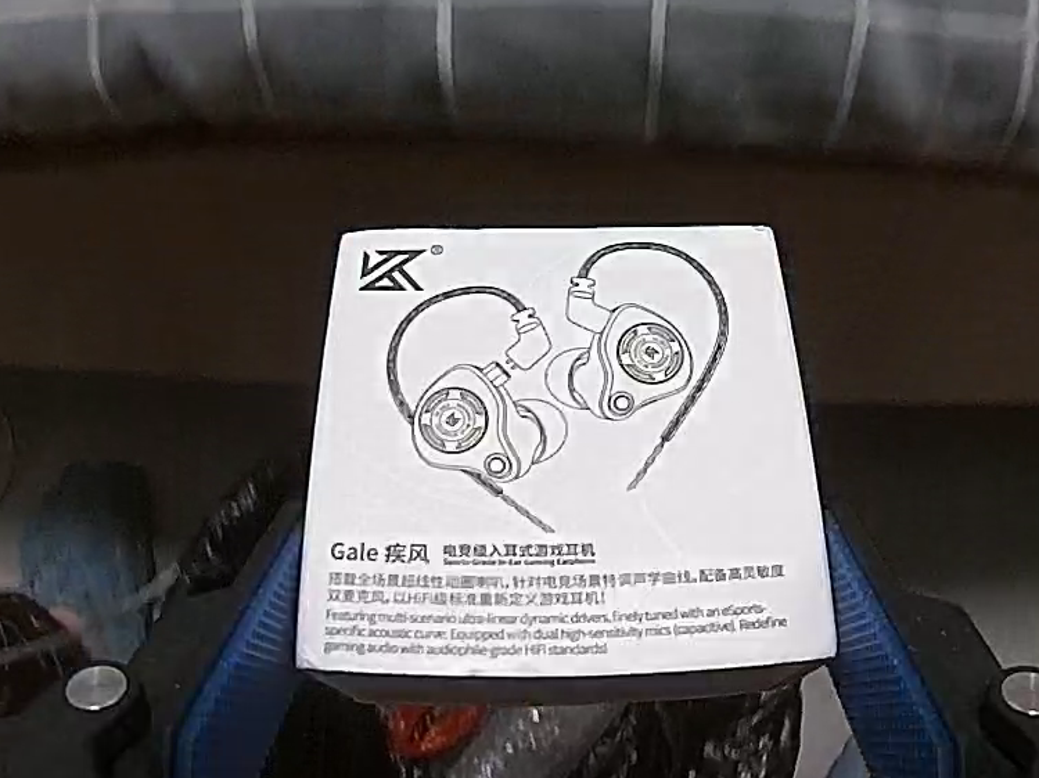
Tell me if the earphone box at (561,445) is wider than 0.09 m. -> No.
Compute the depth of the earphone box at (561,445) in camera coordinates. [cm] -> From the lens, the earphone box at (561,445) is about 11.5 cm away.
